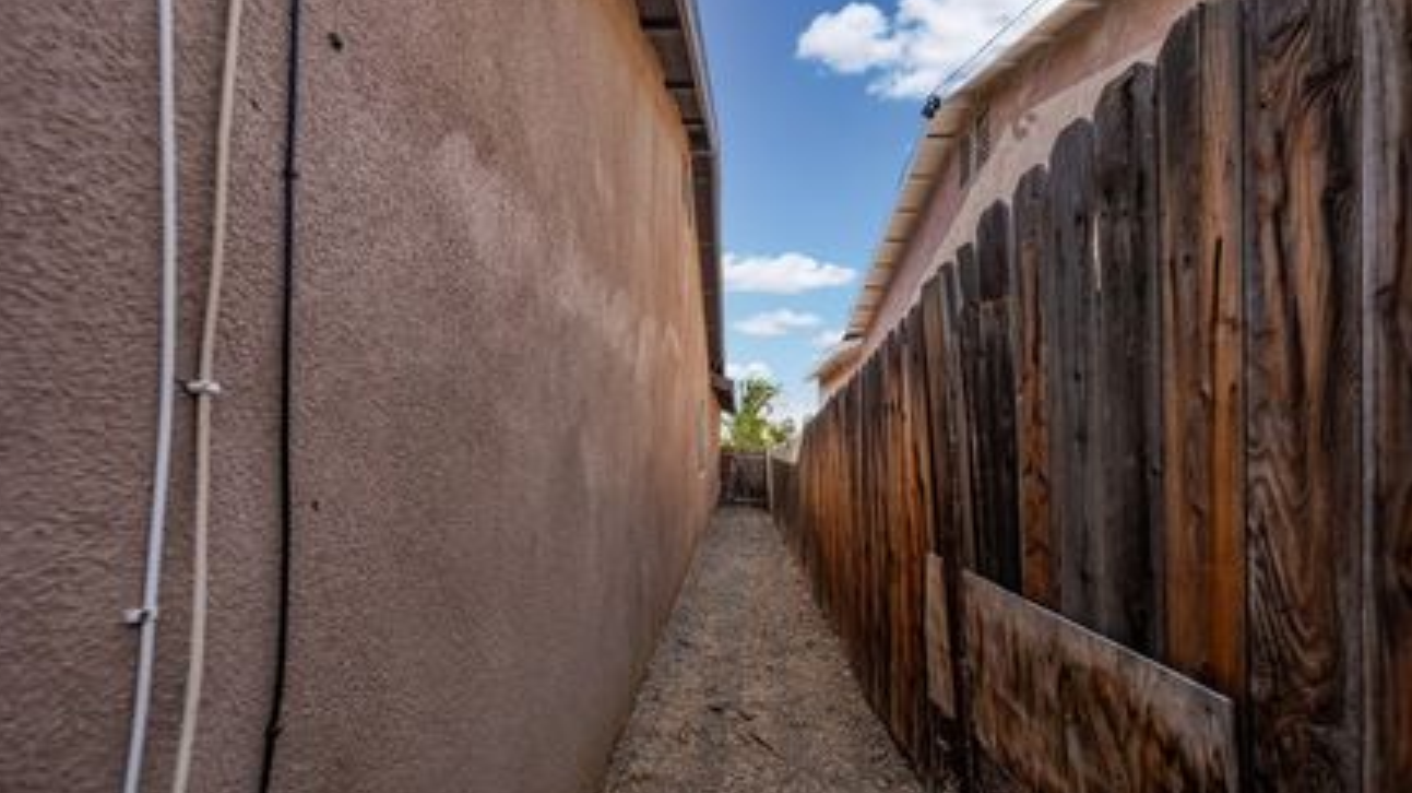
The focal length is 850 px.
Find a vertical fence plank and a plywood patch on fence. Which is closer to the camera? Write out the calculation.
Vertical fence plank: pixel (1200, 339), depth ≈ 130.4 cm
Plywood patch on fence: pixel (1115, 758), depth ≈ 151.2 cm
Depths: 130.4 < 151.2
Closer: vertical fence plank
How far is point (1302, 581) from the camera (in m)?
1.135
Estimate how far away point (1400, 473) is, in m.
1.006
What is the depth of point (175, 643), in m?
1.004
